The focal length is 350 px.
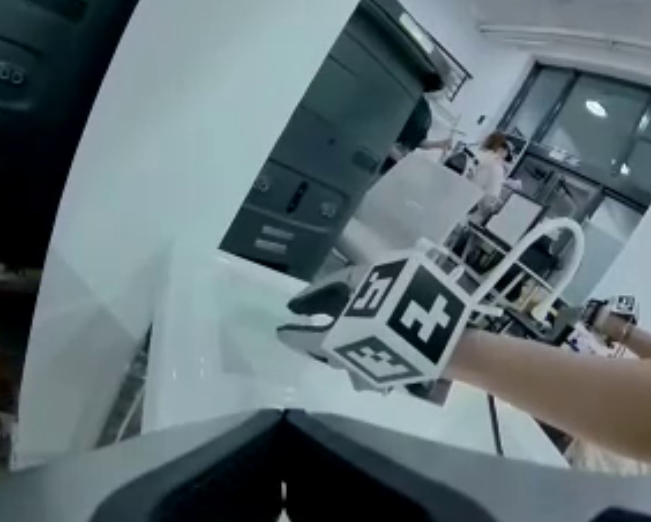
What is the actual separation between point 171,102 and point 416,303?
0.32m

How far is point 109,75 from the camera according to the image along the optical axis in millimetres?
298

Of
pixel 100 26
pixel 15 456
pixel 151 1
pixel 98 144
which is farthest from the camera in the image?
pixel 15 456

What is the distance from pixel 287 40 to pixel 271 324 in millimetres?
339

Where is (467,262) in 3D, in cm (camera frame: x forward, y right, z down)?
(334.4, 138.2, 1.7)

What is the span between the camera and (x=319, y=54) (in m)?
0.37

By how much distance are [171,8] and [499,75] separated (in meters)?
7.83

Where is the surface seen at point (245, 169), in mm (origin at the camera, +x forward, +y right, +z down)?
(416, -98, -114)

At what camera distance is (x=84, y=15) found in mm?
460

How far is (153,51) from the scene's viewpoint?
11.95 inches

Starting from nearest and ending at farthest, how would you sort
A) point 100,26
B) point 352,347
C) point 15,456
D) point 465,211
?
point 352,347
point 100,26
point 15,456
point 465,211

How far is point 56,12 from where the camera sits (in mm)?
428

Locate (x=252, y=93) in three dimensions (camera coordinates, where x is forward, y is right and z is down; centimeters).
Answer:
(36.8, -8.0, -19.3)

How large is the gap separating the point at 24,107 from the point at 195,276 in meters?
0.53

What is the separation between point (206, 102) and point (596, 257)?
19.158ft

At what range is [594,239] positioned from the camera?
4650mm

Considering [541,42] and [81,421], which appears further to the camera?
[541,42]

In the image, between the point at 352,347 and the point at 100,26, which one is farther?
the point at 100,26

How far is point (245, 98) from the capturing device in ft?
1.21

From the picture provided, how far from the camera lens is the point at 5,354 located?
0.56m

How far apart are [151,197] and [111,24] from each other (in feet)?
1.41

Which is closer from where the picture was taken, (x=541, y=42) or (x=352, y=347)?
(x=352, y=347)

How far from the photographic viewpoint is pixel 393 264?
26.0 centimetres
